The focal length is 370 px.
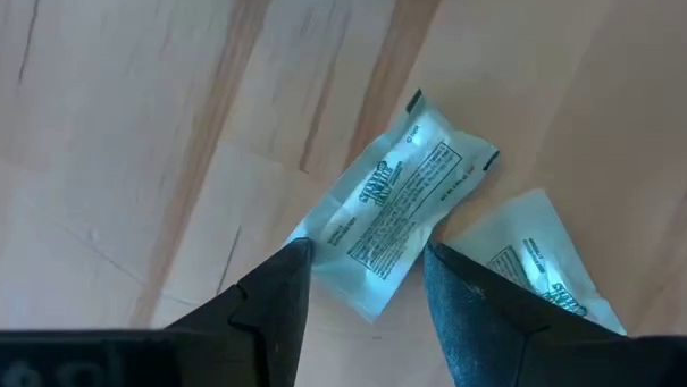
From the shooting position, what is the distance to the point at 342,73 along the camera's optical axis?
107mm

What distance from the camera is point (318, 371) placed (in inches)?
4.60

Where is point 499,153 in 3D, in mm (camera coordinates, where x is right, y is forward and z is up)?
(46, 108, 12)

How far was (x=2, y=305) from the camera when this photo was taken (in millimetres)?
111

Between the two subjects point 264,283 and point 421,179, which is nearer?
point 264,283

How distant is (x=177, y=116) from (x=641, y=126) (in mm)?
138

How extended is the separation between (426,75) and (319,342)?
88mm

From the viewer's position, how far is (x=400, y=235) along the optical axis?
0.109 metres

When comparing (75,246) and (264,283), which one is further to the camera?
(75,246)

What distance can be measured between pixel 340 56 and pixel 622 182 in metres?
0.094

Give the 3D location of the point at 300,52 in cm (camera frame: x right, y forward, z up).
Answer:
(-1.2, 10.6, 4.0)

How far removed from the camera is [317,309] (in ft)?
0.375

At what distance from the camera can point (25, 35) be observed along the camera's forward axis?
0.337ft

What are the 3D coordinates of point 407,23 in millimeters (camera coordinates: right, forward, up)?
(18, 106, 49)

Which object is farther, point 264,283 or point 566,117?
point 566,117

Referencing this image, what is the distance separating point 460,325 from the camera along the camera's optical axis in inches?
3.25

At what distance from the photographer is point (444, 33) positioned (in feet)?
0.348

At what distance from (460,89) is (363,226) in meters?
0.049

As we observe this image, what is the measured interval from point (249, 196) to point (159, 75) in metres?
0.043

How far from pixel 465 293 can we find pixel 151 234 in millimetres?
90

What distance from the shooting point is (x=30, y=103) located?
10.5 cm
